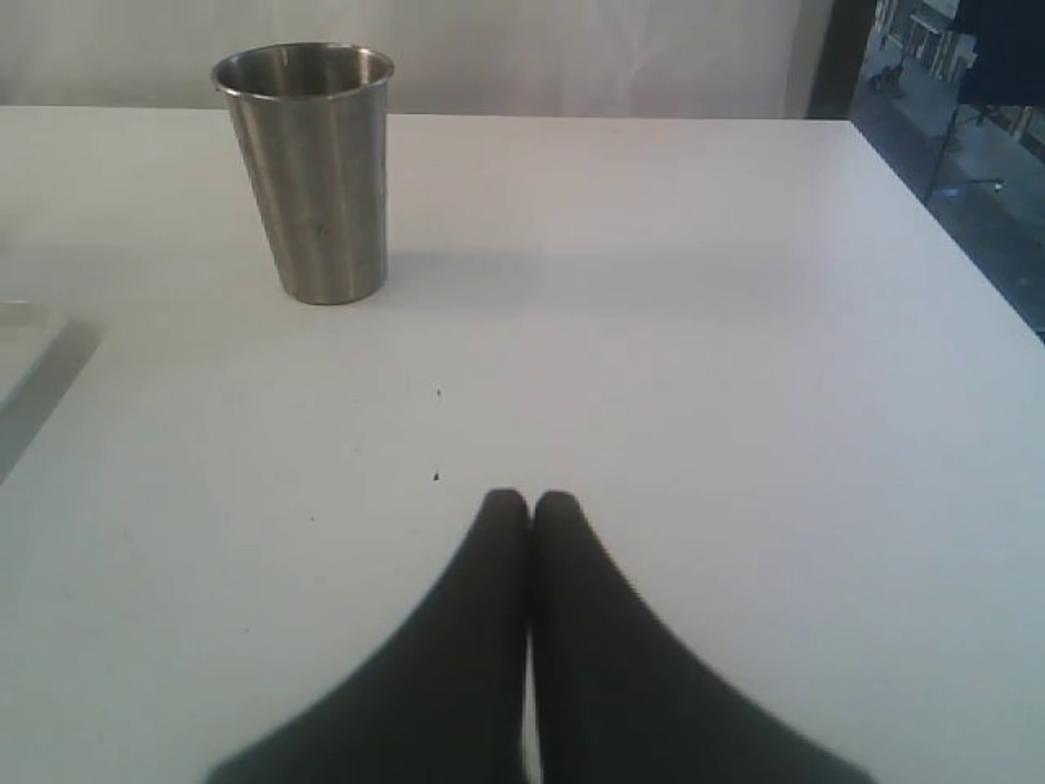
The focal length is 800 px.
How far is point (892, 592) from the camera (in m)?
0.298
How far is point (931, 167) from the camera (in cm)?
243.3
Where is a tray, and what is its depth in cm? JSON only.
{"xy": [26, 384], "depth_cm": 40.0}
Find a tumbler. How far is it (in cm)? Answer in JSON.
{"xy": [312, 170], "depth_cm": 39.8}
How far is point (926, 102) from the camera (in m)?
2.691
